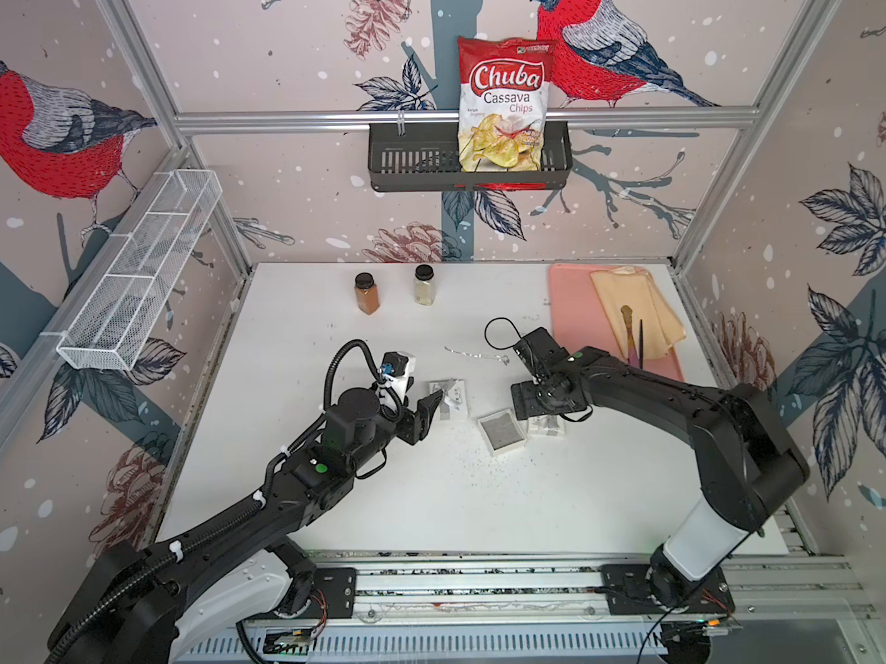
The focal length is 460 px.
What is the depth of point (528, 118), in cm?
86.5
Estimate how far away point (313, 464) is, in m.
0.611
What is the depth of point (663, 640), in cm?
70.6
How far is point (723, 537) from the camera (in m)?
0.540
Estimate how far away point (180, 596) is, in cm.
42.6
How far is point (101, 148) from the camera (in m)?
0.784
